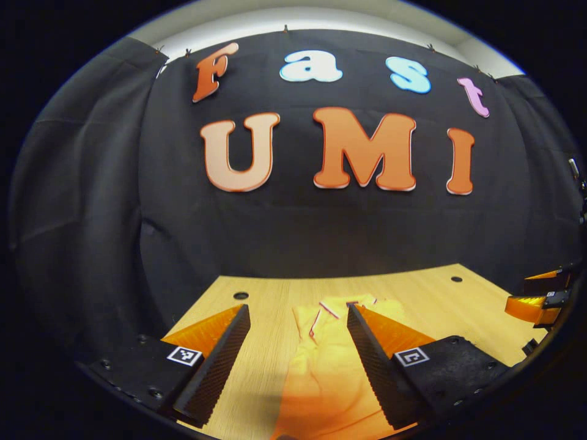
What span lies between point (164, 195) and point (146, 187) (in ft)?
0.318

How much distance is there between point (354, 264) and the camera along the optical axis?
2.472 feet

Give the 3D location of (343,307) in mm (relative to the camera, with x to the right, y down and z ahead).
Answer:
(154, 308, 540)

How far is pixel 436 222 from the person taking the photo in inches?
26.02

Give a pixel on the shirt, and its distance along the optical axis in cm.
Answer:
(329, 360), 31.4 cm

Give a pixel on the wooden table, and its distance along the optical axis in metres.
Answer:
[268, 305], 0.582 metres

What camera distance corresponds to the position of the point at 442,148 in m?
0.570

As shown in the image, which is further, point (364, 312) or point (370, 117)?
point (370, 117)

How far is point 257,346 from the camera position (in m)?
0.378

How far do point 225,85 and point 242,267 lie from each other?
91.0cm

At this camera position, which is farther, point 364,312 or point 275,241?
point 275,241

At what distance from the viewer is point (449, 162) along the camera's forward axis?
1.917 ft

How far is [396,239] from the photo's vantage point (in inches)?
27.71

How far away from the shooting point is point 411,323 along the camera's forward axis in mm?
399

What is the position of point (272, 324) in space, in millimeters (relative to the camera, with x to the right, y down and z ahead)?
(-62, 334, 479)

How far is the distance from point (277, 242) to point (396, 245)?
484 mm

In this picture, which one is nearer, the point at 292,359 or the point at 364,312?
the point at 364,312

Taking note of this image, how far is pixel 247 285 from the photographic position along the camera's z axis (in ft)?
2.393

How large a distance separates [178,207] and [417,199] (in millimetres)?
951
